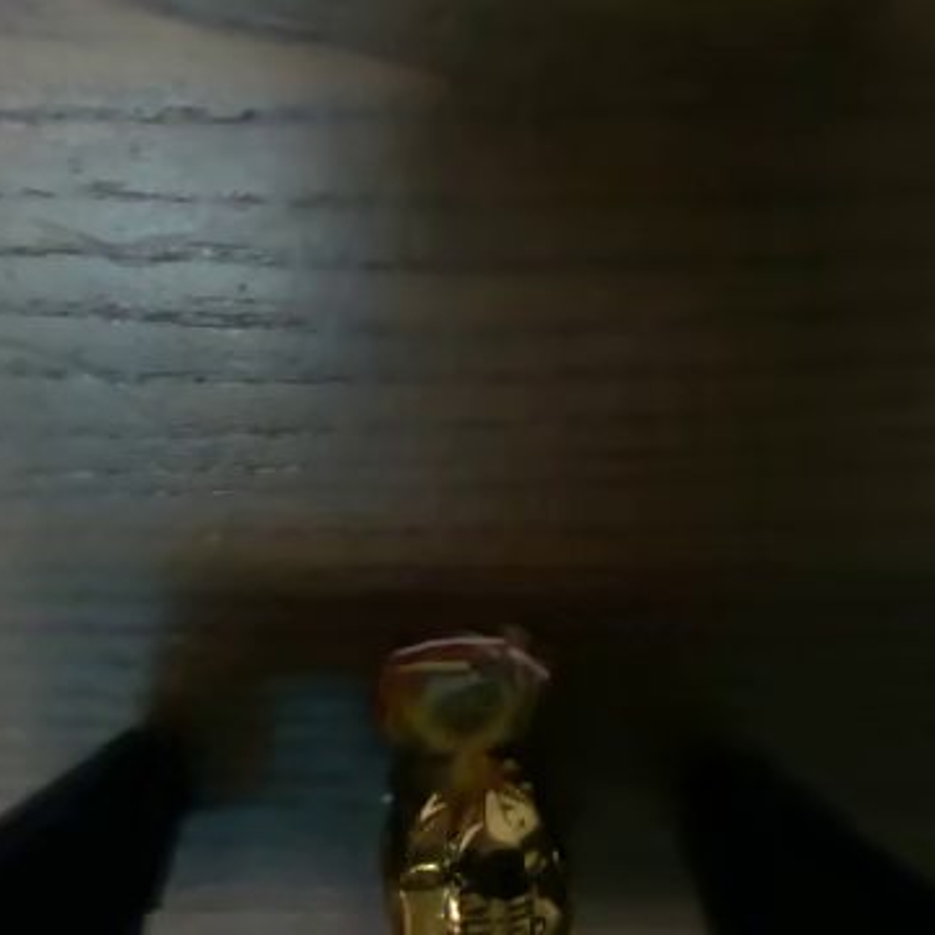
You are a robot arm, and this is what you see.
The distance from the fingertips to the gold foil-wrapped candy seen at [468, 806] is 1.5 centimeters.
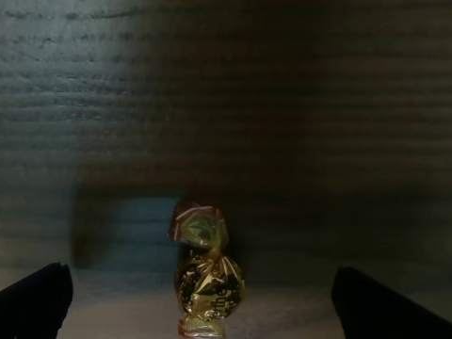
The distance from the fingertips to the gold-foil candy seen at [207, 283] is 0.7 centimeters.
